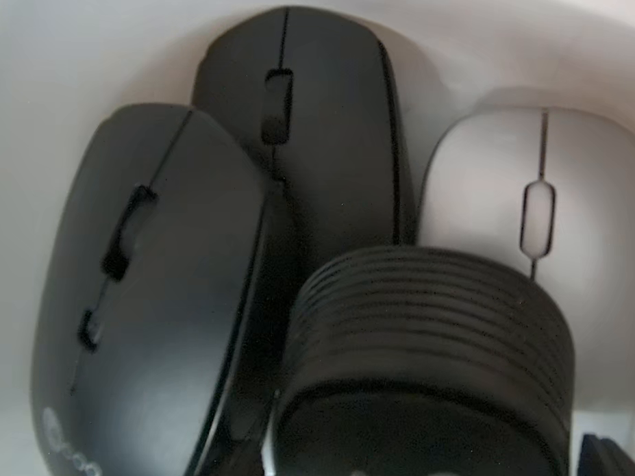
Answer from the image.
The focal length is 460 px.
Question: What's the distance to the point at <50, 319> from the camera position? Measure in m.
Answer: 0.109 m

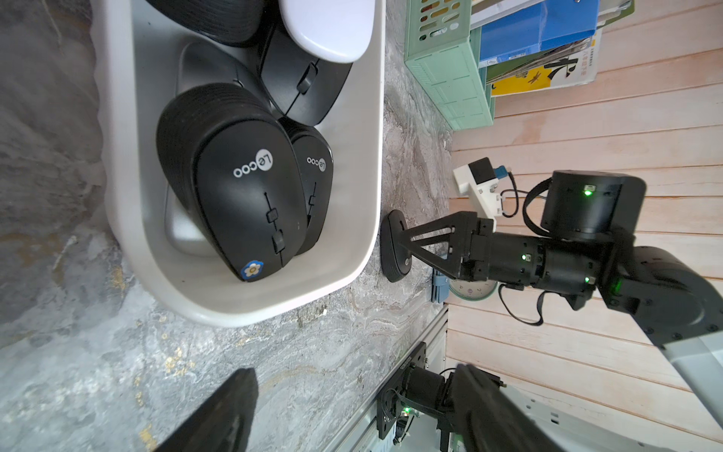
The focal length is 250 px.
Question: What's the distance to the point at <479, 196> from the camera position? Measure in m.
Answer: 0.305 m

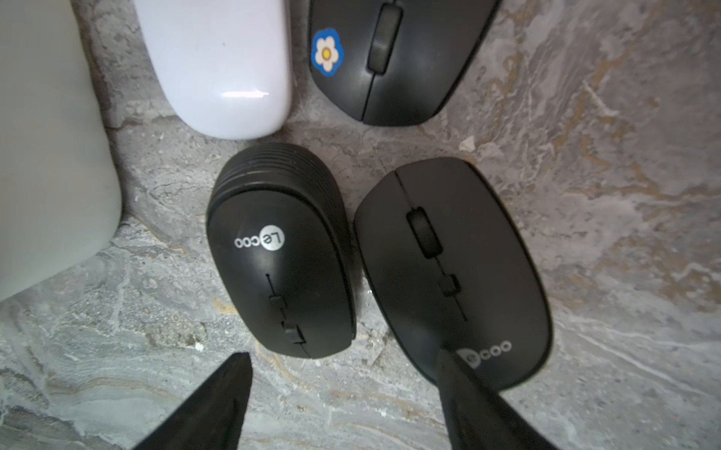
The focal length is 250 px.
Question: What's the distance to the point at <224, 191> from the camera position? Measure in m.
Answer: 0.096 m

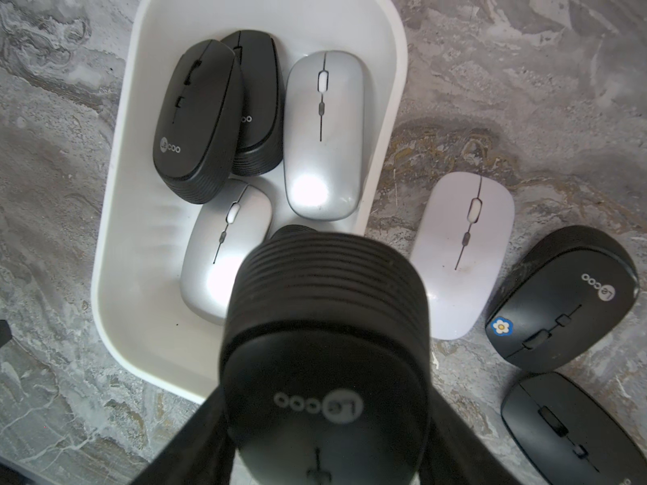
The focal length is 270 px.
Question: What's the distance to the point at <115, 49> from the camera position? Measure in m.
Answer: 0.236 m

